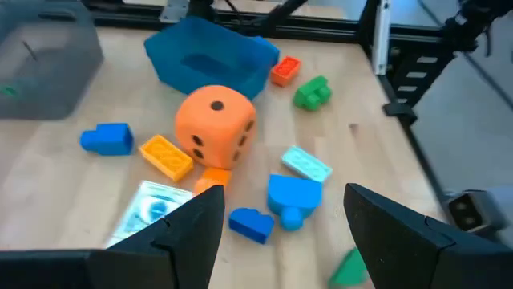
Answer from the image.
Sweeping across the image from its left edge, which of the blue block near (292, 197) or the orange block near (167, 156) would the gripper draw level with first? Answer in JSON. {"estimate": "the orange block"}
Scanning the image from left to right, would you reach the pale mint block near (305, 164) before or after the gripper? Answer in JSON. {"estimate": "after"}
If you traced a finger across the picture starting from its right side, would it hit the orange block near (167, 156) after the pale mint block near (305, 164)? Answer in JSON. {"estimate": "yes"}
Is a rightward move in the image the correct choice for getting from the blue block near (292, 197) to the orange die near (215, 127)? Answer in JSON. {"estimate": "no"}
